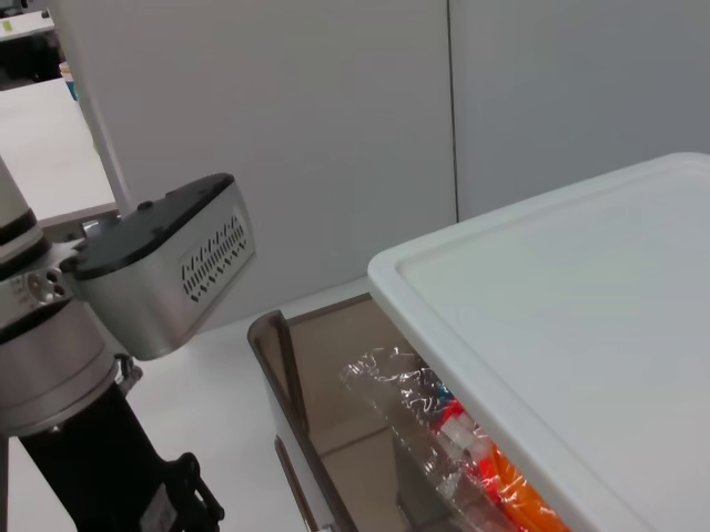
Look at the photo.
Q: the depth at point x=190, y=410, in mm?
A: About 608 mm
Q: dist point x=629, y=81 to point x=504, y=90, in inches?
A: About 5.8 in
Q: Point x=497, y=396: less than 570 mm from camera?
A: Yes
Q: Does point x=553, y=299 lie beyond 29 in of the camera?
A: No
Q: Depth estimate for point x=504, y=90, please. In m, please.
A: About 0.717 m
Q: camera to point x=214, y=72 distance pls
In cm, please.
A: About 64.7 cm
